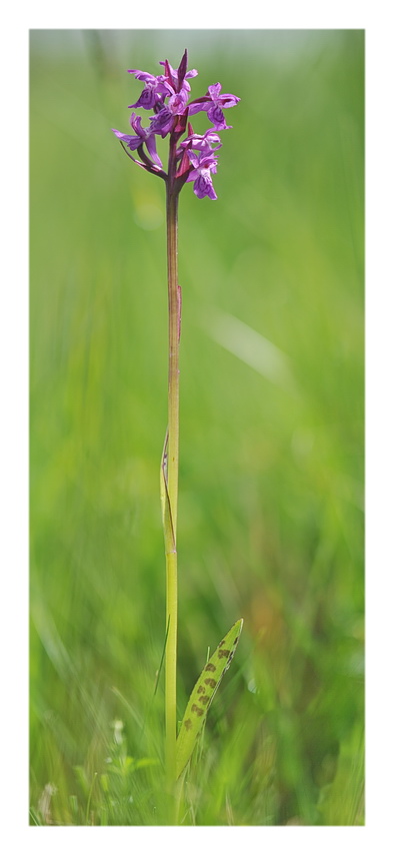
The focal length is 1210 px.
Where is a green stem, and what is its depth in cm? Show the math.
Pixel: (174, 475)
Edges: (169, 176), (169, 785)
Size in pixels = 785 - 176 = 609 px
Physical size ≈ 22.1 cm
Depth = focal length × physical size / size in pixels = 1210 × 22.1 / 609 = 43.9 cm
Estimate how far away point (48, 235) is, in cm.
54.9
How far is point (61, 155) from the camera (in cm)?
56.6
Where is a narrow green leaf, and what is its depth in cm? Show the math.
Pixel: (204, 696)
Edges: (176, 774), (238, 620)
Size in pixels = √((238 - 176)² + (774 - 620)²) = 166 px
Physical size ≈ 6.3 cm
Depth = focal length × physical size / size in pixels = 1210 × 6.3 / 166 = 45.9 cm
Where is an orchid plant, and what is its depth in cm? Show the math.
Pixel: (177, 175)
Edges: (167, 60), (172, 789)
Size in pixels = √((172 - 167)² + (789 - 60)²) = 729 px
Physical size ≈ 26.6 cm
Depth = focal length × physical size / size in pixels = 1210 × 26.6 / 729 = 44.2 cm
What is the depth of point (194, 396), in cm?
59.9
